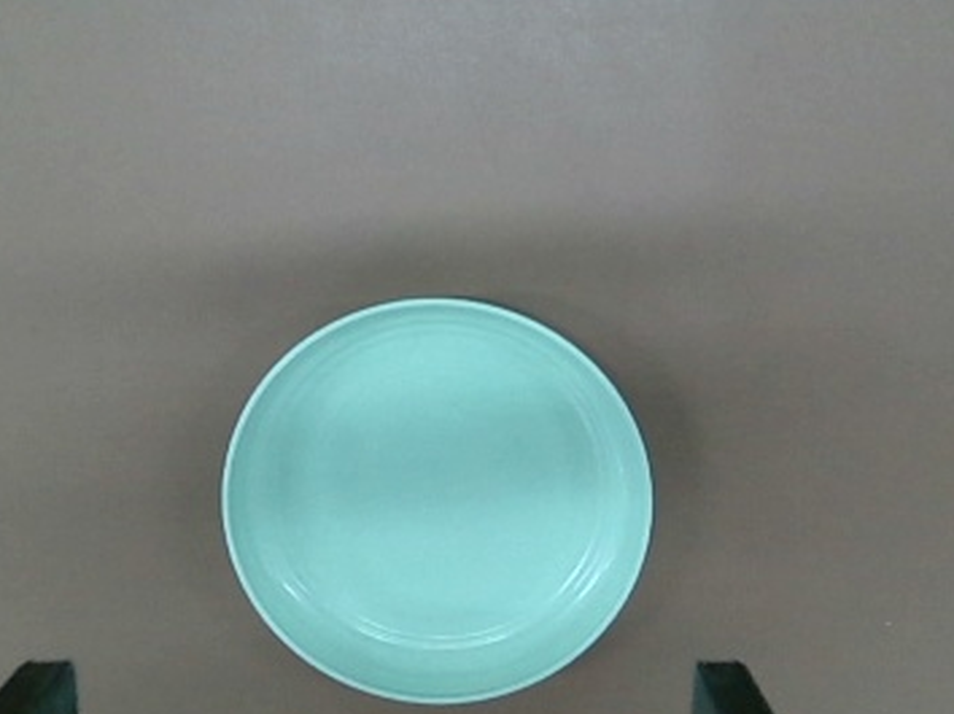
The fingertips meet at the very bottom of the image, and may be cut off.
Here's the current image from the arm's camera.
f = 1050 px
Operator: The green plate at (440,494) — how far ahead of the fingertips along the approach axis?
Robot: Around 0.329 meters
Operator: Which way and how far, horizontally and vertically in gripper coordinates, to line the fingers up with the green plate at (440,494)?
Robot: 0.004 meters to the right, then 0.064 meters down
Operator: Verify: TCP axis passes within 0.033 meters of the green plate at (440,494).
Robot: No
